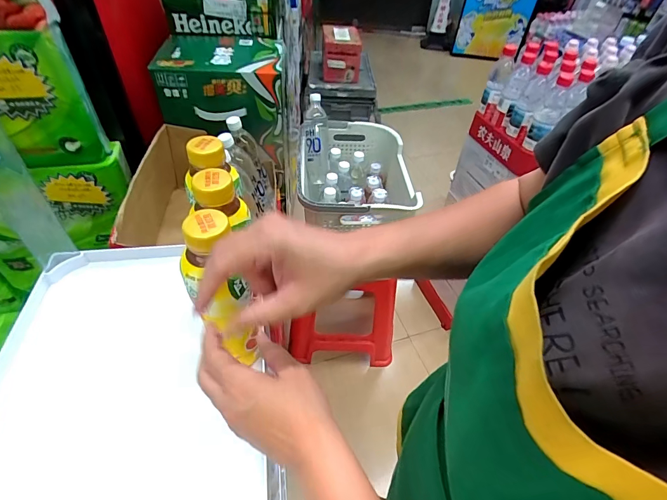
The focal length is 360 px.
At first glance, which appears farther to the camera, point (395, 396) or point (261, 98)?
point (395, 396)

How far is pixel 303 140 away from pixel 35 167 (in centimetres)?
62.5

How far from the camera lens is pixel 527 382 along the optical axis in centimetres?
12.4

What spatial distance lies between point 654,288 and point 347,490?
20.1 cm

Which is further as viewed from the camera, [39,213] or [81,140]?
[81,140]

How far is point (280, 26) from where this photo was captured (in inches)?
44.90

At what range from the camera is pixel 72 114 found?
77.3 centimetres

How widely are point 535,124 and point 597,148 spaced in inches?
32.13

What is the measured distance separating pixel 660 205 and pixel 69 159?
100.3 cm

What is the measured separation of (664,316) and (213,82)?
88.3cm

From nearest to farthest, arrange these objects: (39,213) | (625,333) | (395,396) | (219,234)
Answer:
(625,333) < (219,234) < (39,213) < (395,396)

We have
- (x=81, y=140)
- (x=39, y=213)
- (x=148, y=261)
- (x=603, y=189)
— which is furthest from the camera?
(x=81, y=140)

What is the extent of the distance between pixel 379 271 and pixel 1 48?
33.48 inches

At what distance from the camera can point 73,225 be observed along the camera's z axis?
91.8 centimetres

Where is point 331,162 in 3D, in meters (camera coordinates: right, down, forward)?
(-0.006, -0.255, 1.057)

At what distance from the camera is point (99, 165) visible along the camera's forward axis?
83.6 centimetres

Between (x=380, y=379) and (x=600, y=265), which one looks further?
(x=380, y=379)

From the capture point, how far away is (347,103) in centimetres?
221.0

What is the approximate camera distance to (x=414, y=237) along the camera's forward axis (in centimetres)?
30.3

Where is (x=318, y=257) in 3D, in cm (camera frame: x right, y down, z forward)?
(-1.1, 0.5, 26.0)

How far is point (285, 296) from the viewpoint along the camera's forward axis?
10.09 inches

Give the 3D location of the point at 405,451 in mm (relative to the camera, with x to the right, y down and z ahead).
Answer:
(72, 199, 360)

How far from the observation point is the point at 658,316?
0.14 meters
